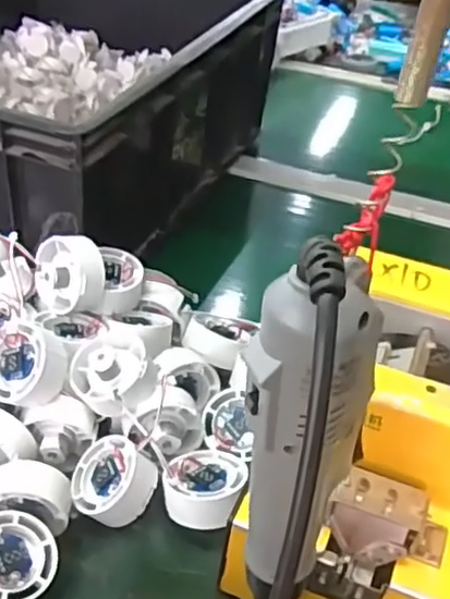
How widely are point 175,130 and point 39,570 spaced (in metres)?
0.44

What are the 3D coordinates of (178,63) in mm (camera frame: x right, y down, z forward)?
(-41, -191, 596)

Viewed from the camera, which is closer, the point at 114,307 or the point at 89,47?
the point at 114,307

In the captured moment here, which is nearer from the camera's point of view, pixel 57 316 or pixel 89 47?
pixel 57 316

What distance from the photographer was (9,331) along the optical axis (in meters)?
0.43

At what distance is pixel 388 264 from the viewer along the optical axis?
0.42 meters

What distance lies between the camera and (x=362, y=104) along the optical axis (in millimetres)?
1073

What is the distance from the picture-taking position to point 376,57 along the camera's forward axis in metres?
1.17

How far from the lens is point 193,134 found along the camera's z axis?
713mm

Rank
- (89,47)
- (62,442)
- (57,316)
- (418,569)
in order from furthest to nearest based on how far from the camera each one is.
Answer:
(89,47)
(57,316)
(62,442)
(418,569)

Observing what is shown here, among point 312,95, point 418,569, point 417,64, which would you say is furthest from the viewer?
point 312,95

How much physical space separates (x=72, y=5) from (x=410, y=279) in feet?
2.23

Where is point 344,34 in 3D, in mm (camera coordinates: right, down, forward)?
(191, -427, 1223)

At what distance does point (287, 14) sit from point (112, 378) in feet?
3.25

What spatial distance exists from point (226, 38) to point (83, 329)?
33.2 centimetres

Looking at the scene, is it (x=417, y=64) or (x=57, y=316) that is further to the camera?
(x=57, y=316)

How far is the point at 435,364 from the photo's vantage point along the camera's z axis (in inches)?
16.34

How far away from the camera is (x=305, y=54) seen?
1.14 metres

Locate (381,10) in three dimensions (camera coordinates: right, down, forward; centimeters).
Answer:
(27.6, -51.1, 135.7)

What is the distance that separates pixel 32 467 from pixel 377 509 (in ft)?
0.68

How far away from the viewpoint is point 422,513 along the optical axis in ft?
1.09

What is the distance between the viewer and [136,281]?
52.2 centimetres

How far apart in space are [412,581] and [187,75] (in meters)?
0.47
